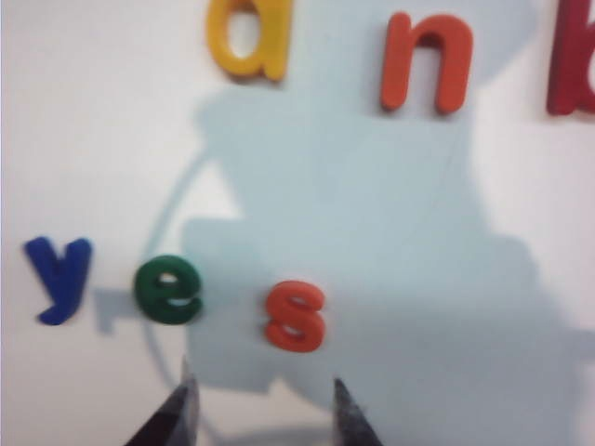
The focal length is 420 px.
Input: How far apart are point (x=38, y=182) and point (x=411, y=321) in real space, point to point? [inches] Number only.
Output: 5.2
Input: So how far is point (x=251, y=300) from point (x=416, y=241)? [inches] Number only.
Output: 2.3
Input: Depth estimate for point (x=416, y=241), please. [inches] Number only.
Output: 5.1
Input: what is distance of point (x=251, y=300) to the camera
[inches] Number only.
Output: 5.6
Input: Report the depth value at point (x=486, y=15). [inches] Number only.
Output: 4.3
